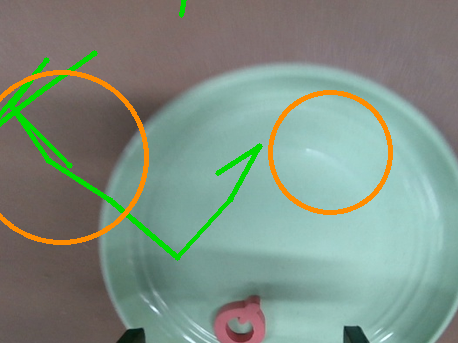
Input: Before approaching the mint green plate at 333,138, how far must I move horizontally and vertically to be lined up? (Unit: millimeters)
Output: right: 47mm, up: 95mm
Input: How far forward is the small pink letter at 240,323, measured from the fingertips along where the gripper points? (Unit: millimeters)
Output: 42mm
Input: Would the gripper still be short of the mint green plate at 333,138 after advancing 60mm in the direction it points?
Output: no
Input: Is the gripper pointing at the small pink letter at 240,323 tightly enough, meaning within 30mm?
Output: yes
